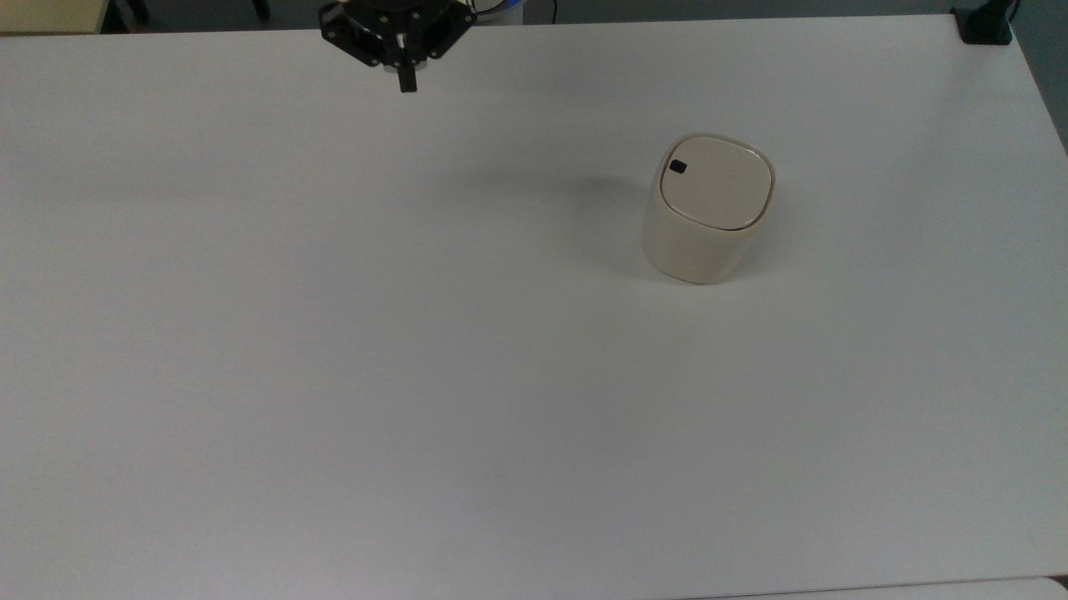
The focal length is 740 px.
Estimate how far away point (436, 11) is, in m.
0.601
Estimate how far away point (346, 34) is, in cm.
60.7
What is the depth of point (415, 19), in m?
0.593
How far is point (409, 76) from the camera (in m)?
0.666
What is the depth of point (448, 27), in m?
0.621
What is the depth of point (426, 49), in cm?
64.0
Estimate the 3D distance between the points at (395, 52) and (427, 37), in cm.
3.3
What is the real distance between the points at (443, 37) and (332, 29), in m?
0.091
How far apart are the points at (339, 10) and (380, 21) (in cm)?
3.5
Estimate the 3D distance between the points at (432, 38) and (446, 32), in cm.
2.9
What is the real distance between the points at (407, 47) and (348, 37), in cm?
4.8
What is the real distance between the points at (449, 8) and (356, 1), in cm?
7.6
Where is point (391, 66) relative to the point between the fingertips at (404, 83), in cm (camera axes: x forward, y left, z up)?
-4.1, 0.4, 0.3
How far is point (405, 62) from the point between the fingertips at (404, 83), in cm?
4.5
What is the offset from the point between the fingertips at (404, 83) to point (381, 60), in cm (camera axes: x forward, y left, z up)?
-4.3, 1.2, 0.8
